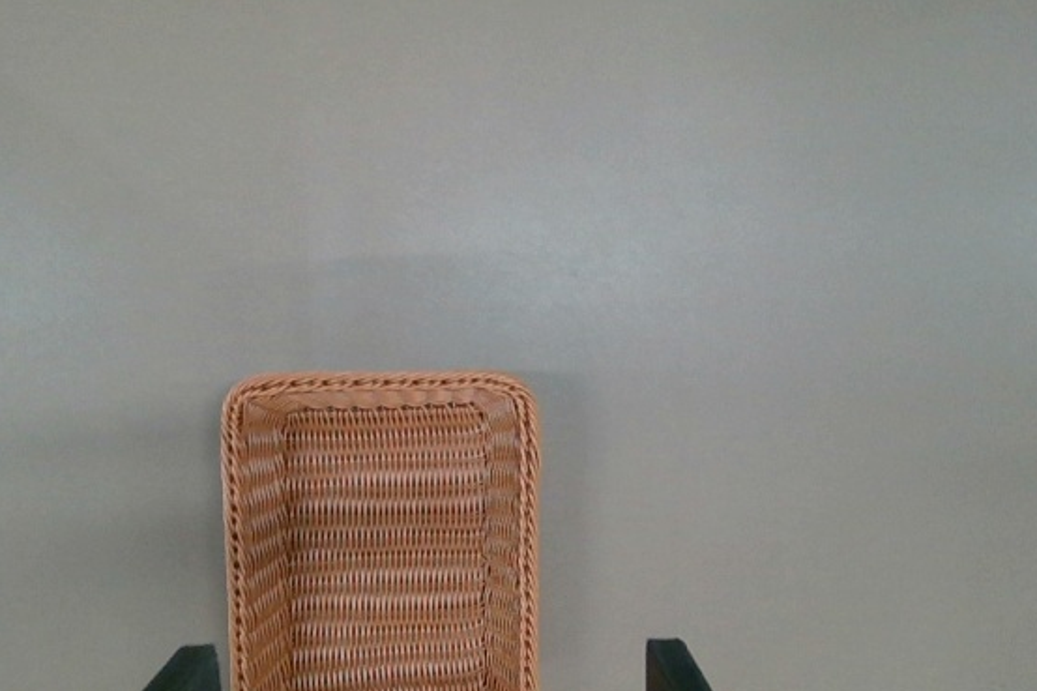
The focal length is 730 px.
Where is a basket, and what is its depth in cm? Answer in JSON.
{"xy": [379, 491], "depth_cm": 62.3}
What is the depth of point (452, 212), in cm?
60.4
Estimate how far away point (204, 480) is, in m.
0.616
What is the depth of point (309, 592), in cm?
62.9
